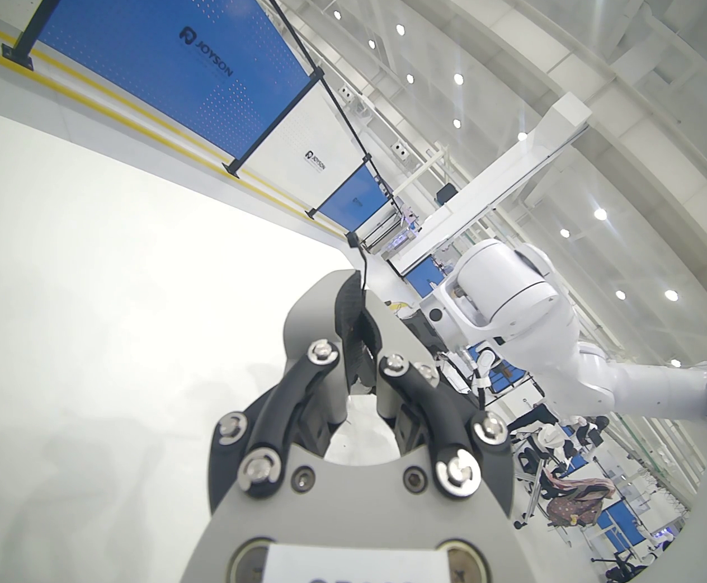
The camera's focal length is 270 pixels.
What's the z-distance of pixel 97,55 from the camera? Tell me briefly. Roughly 1.30 meters.
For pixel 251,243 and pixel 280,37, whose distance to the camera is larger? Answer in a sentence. I'd go with pixel 280,37.
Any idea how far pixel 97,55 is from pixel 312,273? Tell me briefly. ~1.92 meters
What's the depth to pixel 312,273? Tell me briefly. About 0.61 meters.
